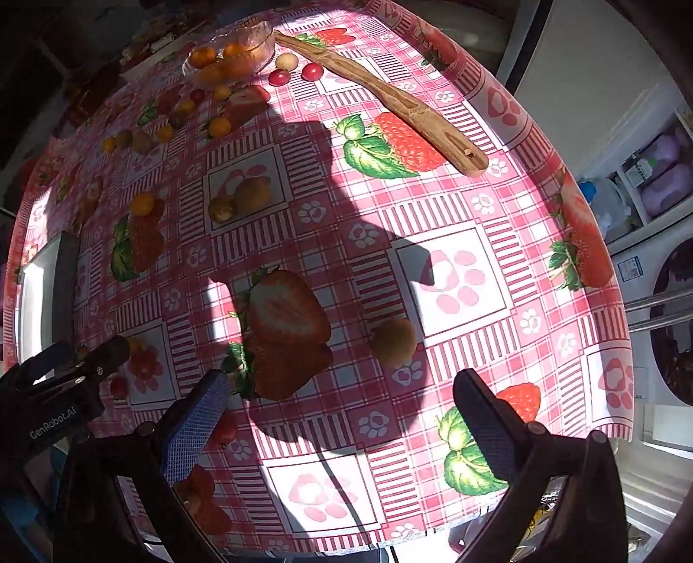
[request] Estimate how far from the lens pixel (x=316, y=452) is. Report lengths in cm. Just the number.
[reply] 15
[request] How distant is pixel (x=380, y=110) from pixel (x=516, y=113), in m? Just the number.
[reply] 0.12
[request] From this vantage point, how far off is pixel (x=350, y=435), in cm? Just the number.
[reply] 15
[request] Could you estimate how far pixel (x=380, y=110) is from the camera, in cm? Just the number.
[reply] 20
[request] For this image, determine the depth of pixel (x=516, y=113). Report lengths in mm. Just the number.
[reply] 140
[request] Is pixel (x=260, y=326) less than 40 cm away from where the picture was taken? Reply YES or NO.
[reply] YES
